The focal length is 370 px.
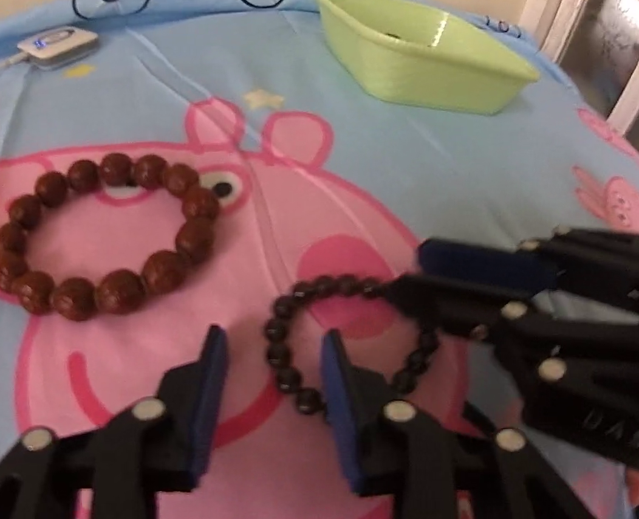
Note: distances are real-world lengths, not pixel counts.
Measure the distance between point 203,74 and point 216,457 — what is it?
24.3cm

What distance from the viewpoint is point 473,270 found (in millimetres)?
148

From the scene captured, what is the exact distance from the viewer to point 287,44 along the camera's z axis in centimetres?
29.7

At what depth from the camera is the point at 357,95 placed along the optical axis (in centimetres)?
25.6

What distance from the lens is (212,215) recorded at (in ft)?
0.49

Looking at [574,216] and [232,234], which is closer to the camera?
[232,234]

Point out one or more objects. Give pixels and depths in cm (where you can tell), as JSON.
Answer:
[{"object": "bin", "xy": [424, 51], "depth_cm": 21.1}, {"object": "big bracelet", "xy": [106, 236]}, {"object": "small bracelet", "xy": [345, 336]}, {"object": "bedsheet", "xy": [328, 155], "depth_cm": 20.2}]

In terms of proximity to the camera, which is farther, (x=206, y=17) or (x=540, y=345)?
(x=206, y=17)

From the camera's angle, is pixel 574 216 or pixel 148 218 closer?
pixel 148 218

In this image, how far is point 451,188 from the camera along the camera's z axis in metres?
0.21

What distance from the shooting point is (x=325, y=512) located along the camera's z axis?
0.326 ft

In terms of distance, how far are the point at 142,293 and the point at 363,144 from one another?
15.2 cm

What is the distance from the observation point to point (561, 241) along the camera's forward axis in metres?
0.14

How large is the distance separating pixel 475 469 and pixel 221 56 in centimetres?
30.3

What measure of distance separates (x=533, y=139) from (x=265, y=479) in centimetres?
33.1

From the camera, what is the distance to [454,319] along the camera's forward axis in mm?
118

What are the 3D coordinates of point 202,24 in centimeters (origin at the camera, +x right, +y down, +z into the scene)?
(-10.8, -23.2, 30.2)

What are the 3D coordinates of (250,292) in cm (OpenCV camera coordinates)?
(-2.6, 1.2, 14.1)
